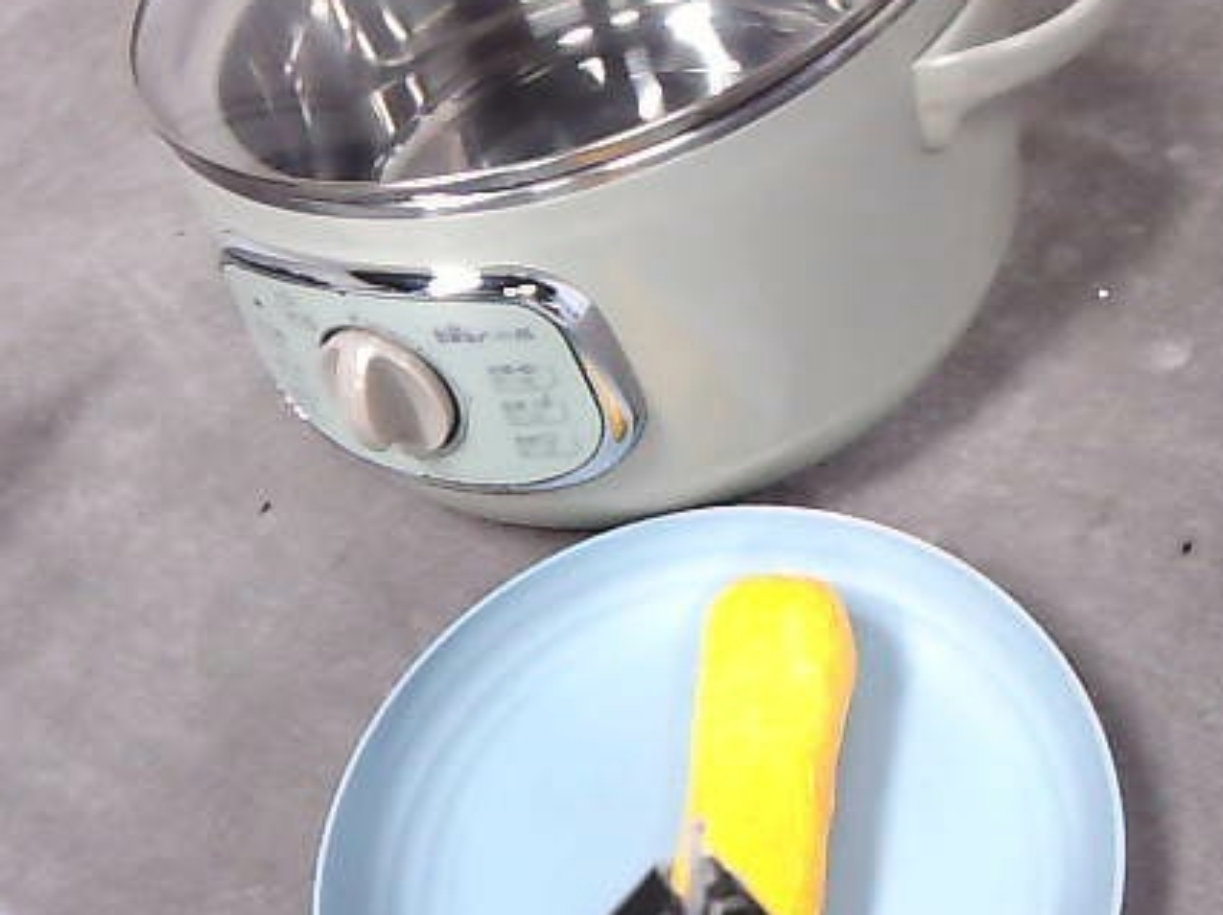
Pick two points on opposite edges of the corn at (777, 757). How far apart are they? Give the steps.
Real size ≈ 3.7 cm
Edge pixels: (692, 745), (838, 766)
Apparent size = √((838 - 692)² + (766 - 745)²) = 148 px
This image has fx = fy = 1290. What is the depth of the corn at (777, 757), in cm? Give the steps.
Depth = focal length · real size / apparent size = 1290 · 3.7 / 148 = 32.2 cm
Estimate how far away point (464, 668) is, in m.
0.374
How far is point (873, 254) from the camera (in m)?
0.336
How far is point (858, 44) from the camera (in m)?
0.298
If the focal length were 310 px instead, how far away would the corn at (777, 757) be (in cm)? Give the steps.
Depth = focal length · real size / apparent size = 310 · 3.7 / 148 = 7.8 cm
